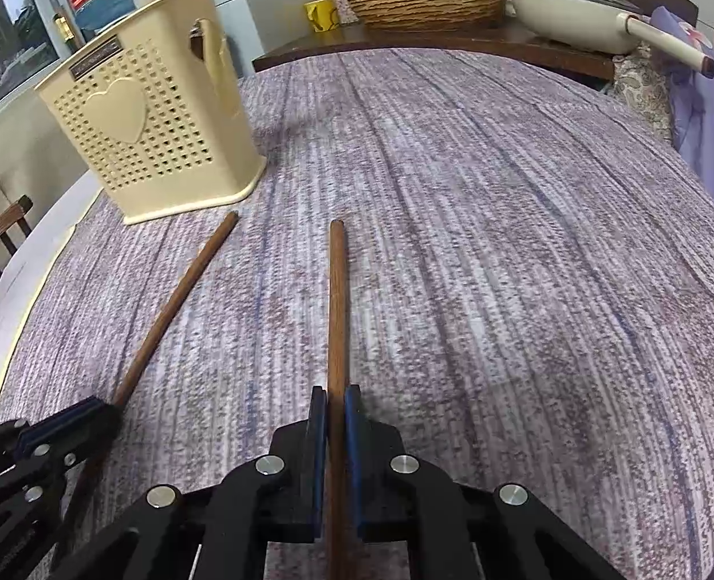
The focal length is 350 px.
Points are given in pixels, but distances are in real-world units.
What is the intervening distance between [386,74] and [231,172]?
0.278 meters

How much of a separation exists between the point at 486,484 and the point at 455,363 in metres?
0.048

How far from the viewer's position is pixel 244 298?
173 mm

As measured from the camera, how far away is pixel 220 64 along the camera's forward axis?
0.190 metres

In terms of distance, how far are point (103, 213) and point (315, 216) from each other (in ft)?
0.827

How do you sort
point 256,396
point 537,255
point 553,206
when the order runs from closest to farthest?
point 256,396
point 537,255
point 553,206

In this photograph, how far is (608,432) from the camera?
98mm

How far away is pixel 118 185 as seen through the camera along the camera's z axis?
0.228 meters

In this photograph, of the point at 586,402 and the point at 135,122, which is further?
the point at 135,122

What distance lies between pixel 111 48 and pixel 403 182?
20.8 cm

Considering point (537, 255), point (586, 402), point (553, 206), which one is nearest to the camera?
point (586, 402)

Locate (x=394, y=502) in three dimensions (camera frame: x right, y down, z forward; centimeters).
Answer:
(0.9, 4.7, 6.7)

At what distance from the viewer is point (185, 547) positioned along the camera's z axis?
0.178ft

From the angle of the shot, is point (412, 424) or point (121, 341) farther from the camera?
point (121, 341)

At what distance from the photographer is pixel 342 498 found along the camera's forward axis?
10.5 cm

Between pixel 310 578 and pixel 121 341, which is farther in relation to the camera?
pixel 121 341

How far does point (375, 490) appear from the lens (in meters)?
0.070

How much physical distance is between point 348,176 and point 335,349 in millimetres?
134

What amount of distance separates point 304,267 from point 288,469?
0.389ft

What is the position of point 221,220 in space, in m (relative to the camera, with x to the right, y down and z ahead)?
(-0.092, -0.049, 0.226)

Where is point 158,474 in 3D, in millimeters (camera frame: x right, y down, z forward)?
(-83, 78, 116)

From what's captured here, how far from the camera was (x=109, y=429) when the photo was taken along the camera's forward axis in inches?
4.94

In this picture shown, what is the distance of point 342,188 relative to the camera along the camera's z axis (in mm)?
221
